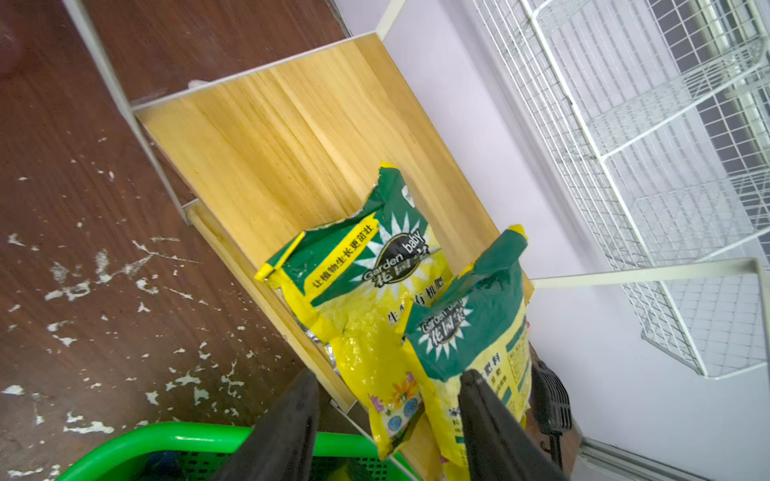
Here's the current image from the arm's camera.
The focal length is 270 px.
On the horizontal axis of the image, the bag located at column 359, row 264 is positioned relative to the gripper on the left.
Horizontal direction the green basket located at column 204, row 443 must be moved in the image to align with the gripper: right.
toward the bag located at column 359, row 264, the camera-relative depth direction for the green basket located at column 204, row 443: closer
For the green basket located at column 204, row 443 versus the bag located at column 359, row 264 in the camera frame, the vertical direction is down.
